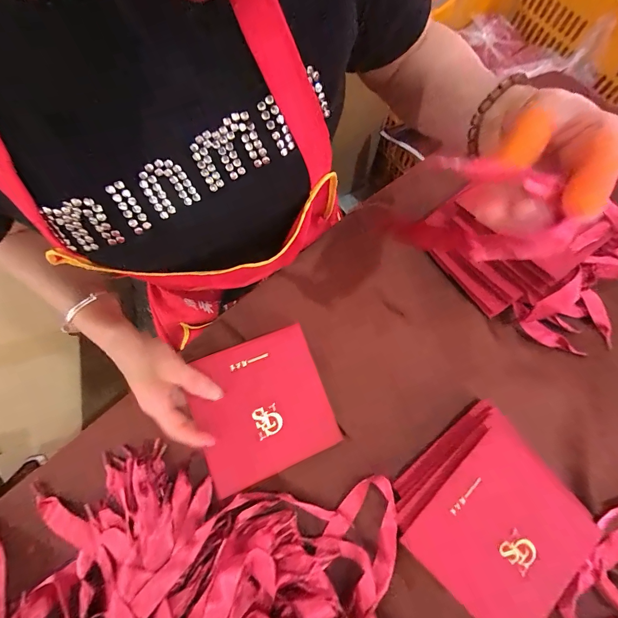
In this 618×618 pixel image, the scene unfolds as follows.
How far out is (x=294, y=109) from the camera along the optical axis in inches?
7.69

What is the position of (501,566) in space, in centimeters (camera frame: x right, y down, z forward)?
(17.6, 23.5, 29.6)

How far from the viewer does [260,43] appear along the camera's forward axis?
0.171 meters

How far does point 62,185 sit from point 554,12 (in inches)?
46.26

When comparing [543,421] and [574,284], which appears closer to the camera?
[574,284]

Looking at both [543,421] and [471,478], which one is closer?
[471,478]

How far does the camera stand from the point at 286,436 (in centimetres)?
34.8

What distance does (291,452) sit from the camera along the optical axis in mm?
346

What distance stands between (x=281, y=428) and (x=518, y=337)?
0.301m

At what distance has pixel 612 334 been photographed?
38.4 centimetres

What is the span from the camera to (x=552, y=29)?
0.825m

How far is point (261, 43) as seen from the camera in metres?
0.171

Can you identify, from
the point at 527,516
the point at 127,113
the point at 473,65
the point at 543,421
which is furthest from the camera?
the point at 543,421

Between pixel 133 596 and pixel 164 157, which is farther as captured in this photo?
pixel 133 596

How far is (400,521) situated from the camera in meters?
0.315

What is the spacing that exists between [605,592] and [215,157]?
1.686 ft

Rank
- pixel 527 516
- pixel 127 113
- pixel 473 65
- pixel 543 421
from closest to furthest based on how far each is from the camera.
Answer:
1. pixel 127 113
2. pixel 473 65
3. pixel 527 516
4. pixel 543 421

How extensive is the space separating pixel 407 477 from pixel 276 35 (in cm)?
38.4

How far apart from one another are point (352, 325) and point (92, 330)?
28.2 centimetres

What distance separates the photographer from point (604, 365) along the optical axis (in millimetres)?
382

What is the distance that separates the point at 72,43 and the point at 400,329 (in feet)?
1.190

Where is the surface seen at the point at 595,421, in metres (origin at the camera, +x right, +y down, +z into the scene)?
(0.321, 0.126, 0.364)

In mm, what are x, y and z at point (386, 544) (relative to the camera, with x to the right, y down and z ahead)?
(77, 235, 324)
